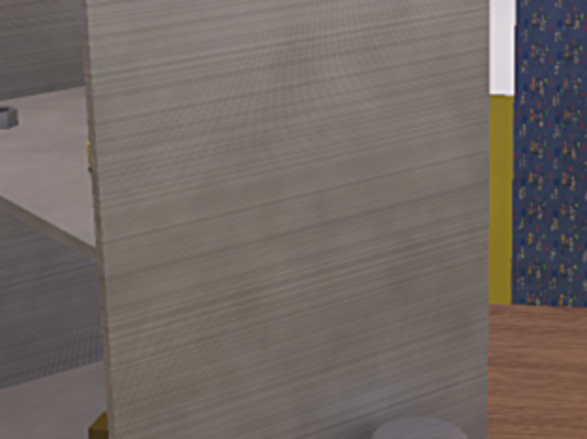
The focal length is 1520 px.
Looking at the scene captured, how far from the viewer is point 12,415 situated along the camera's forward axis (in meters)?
1.35

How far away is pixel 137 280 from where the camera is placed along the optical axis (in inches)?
37.92

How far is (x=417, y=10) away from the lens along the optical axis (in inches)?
41.00

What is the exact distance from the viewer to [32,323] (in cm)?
140.1

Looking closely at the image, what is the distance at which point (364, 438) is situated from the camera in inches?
43.75

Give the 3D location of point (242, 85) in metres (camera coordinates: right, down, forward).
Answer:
(-0.032, -0.086, 0.973)

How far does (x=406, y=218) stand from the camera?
1082mm

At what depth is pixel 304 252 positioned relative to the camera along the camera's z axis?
3.400 ft

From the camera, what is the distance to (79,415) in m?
1.34

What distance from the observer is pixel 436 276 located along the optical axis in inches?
43.83
